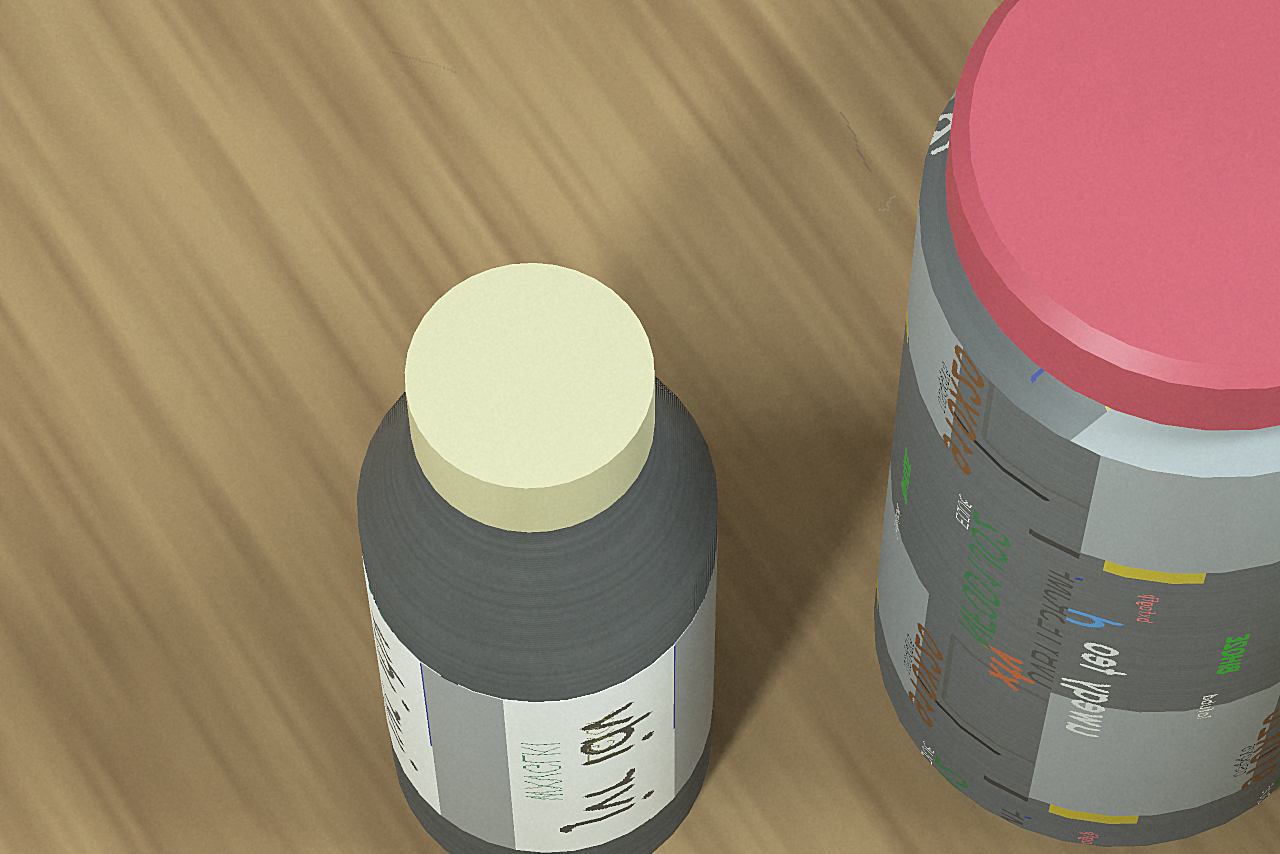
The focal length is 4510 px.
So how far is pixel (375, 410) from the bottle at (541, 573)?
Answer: 12.3 centimetres
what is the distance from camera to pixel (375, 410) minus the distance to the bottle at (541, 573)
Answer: 11.8 centimetres
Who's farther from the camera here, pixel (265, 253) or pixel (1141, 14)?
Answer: Pixel (265, 253)
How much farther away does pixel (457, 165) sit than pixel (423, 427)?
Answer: 15.2 centimetres
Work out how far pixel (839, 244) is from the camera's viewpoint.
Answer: 68.4 centimetres
